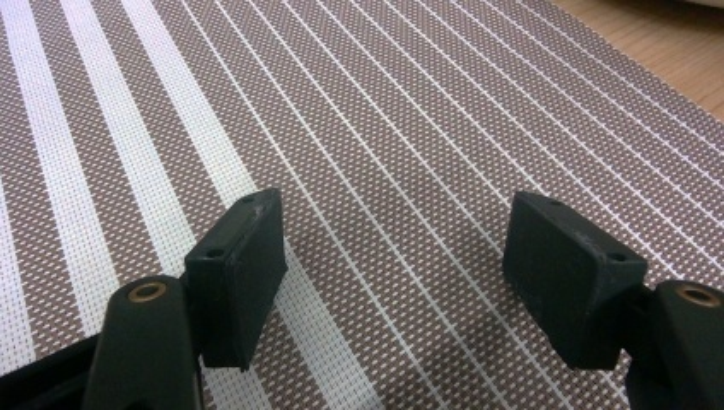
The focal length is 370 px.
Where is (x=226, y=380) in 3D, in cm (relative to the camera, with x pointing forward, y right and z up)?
(9.0, -3.3, -4.3)

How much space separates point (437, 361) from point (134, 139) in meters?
0.12

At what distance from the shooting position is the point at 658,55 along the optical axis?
0.490 ft

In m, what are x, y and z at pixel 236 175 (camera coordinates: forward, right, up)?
(0.119, -0.040, 0.010)

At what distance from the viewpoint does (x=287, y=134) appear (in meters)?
0.13

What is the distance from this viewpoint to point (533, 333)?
96 mm

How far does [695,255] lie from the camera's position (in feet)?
0.35

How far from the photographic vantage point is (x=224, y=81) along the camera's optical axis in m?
0.14

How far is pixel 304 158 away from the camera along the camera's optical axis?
0.12m

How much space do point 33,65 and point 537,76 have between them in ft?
0.64

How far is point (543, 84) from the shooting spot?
0.14m

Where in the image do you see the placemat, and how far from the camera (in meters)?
[385, 103], 0.134 meters

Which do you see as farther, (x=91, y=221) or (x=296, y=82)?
(x=296, y=82)

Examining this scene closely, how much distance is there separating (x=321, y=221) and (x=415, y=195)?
0.03m

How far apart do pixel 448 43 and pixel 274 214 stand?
0.11m

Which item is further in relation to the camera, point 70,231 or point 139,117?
point 139,117

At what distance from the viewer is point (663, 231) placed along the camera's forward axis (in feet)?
0.36

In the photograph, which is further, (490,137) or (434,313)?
(490,137)
